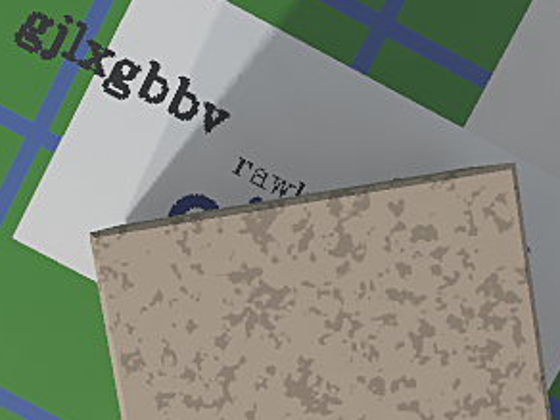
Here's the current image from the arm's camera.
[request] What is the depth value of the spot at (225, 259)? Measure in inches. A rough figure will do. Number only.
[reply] 7
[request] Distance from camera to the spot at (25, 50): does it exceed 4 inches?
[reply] Yes
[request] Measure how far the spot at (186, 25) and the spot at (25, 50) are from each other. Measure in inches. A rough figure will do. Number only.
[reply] 1
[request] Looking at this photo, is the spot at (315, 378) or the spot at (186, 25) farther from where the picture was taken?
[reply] spot at (186, 25)
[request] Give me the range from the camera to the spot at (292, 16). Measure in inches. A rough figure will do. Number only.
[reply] 8
